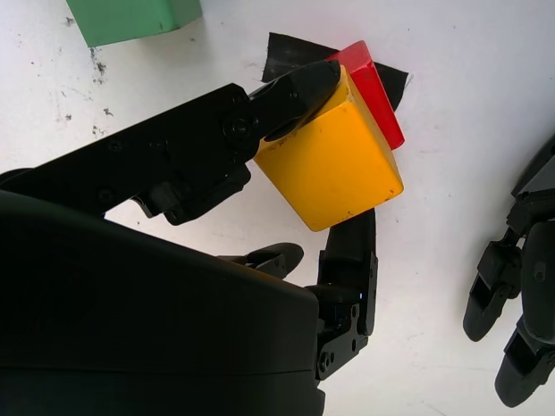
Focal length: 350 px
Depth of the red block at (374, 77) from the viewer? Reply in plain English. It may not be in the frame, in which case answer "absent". The camera sees the red block at (374, 77) at a depth of 165 mm.
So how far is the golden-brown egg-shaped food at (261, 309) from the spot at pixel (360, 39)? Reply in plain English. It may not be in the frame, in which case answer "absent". absent
